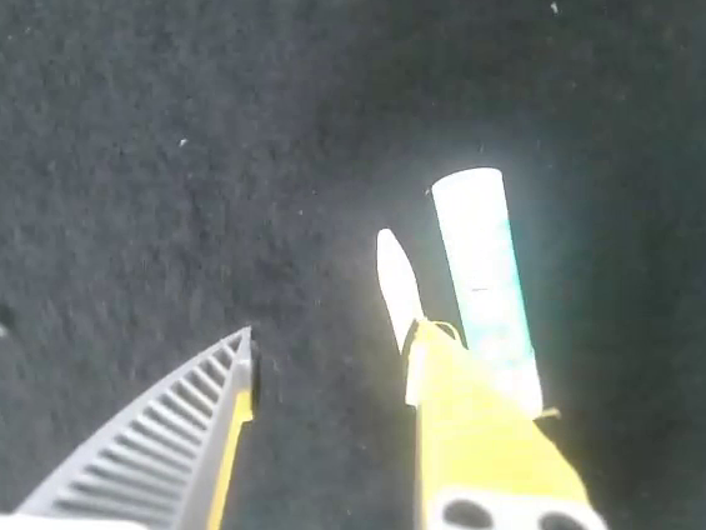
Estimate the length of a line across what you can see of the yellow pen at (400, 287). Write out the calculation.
Real span ≈ 1.2 cm
Edge pixels: (381, 292), (416, 283)
Span in the image = √((416 - 381)² + (292 - 283)²) = 36 px
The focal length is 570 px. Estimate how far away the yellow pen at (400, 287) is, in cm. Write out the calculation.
Depth = focal length × real span / span in the image = 570 × 1.2 / 36 = 19.0 cm
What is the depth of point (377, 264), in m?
0.183
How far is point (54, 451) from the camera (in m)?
0.210
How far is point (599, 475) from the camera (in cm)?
21.0
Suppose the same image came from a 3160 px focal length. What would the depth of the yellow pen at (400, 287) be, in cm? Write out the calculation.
Depth = focal length × real span / span in the image = 3160 × 1.2 / 36 = 105.3 cm
